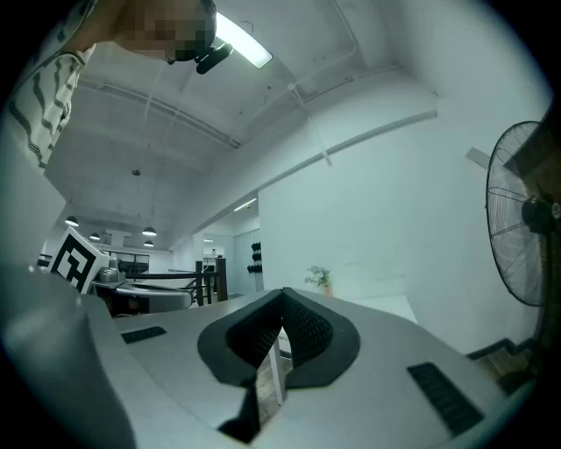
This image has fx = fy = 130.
Which has the larger distance to the camera, the surface at column 281, row 220 or the surface at column 223, row 286?
surface at column 223, row 286

Tell me which of the surface at column 286, row 215 and the surface at column 246, row 199 sits nearer to the lens.
surface at column 286, row 215

If you measured straight from the surface at column 286, row 215 to the surface at column 171, row 220 with a ruler, what would you get? (in metres) Roughly is fine. Leave out the unit.
6.2

How much distance separates the camera from the surface at column 394, row 229? (in metres) Roughly is fine. Leave out the unit.
0.8

which is nearer, the surface at column 209, row 222 or the surface at column 171, row 220
surface at column 209, row 222

